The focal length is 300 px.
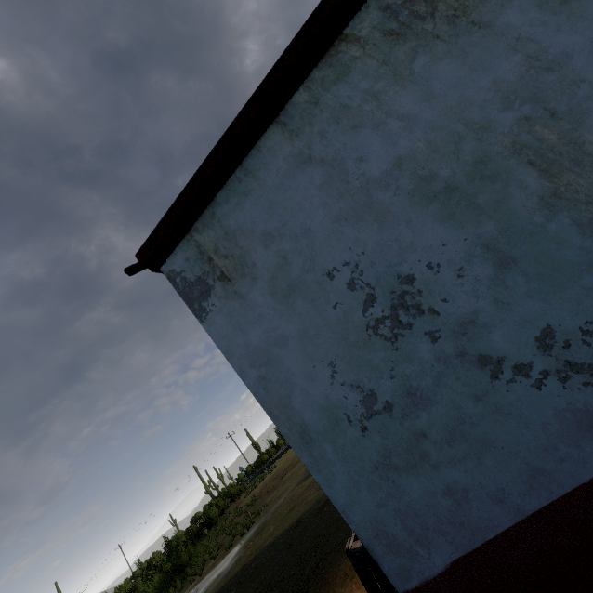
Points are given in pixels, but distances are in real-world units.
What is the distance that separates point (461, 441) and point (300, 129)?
2.52m

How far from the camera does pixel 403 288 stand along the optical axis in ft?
6.72

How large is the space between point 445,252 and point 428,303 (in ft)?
1.16

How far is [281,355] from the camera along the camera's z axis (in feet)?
7.81

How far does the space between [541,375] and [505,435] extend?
42 cm

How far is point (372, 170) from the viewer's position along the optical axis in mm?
2155

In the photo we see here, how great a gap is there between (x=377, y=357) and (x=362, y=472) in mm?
825

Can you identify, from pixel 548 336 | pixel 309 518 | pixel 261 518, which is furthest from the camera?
pixel 261 518

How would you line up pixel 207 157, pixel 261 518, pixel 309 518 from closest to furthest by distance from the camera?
pixel 207 157 → pixel 309 518 → pixel 261 518

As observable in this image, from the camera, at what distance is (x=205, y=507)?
69.3 metres

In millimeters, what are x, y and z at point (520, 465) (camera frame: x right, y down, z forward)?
(1328, 1001, 1769)

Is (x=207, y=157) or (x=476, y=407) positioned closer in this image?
(x=476, y=407)

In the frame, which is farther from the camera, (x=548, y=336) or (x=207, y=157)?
(x=207, y=157)

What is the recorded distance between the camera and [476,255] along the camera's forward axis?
1890 mm

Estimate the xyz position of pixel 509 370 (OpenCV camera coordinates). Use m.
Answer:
(1.29, 0.45, 1.80)

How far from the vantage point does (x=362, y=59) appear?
2.21 metres

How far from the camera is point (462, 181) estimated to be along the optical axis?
193 centimetres

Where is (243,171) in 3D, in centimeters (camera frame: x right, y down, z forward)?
(-46, -109, 257)

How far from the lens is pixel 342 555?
524cm

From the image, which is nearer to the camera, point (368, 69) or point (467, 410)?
point (467, 410)

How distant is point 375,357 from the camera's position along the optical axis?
2104mm

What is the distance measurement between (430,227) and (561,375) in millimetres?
1149

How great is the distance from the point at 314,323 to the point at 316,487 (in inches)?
476
